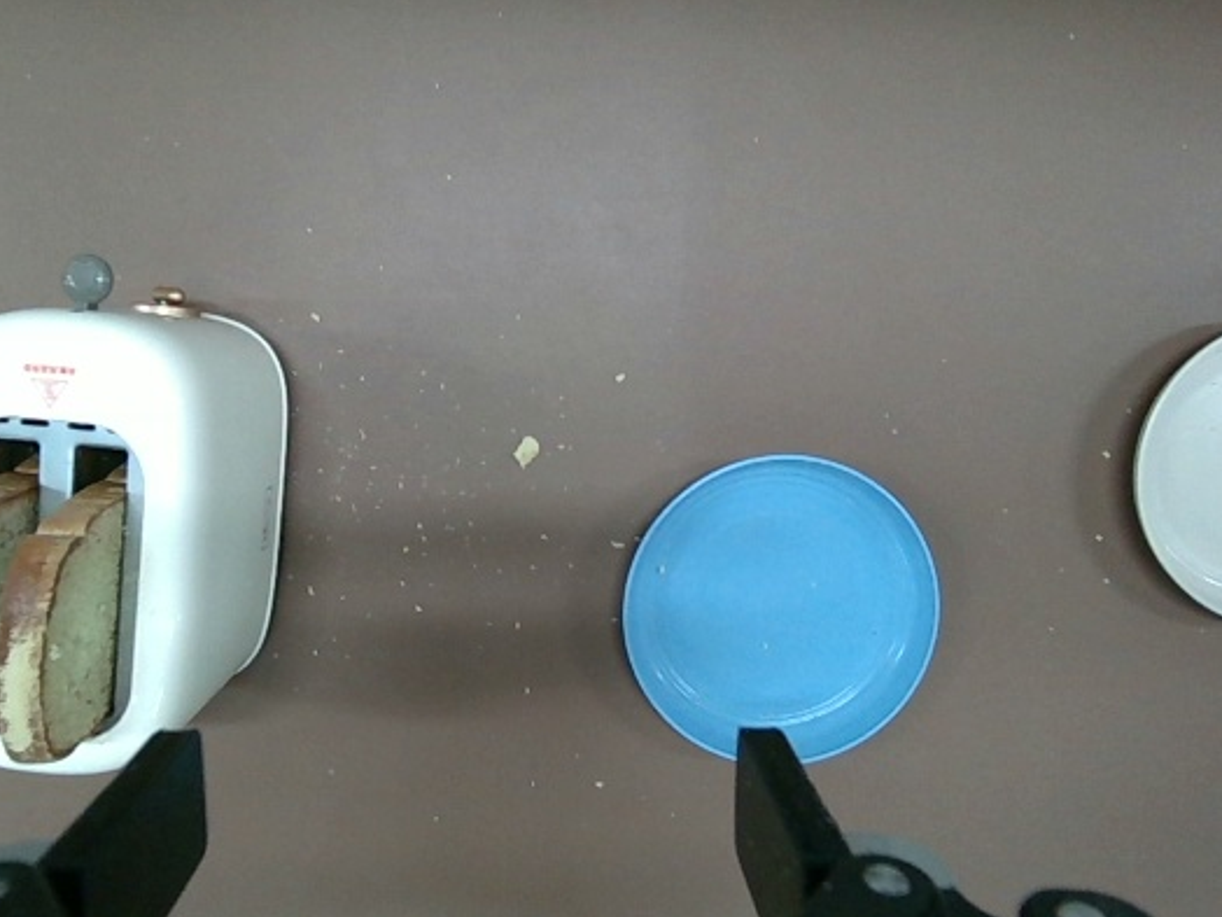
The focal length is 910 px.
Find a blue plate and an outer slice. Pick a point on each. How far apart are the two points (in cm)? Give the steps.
Blue plate: at (784, 605), depth ≈ 58.0 cm
Outer slice: at (59, 628), depth ≈ 36.6 cm
Difference across the image ≈ 35.7 cm
Depth difference = 58.0 - 36.6 = 21.4 cm
Straight-line distance = √(difference across the image² + depth difference²) = √(35.7² + 21.4²) = 41.6 cm
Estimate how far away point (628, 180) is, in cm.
56.8
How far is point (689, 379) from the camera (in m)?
0.576
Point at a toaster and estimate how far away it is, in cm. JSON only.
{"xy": [166, 390], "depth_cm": 41.8}
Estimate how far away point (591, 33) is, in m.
0.561
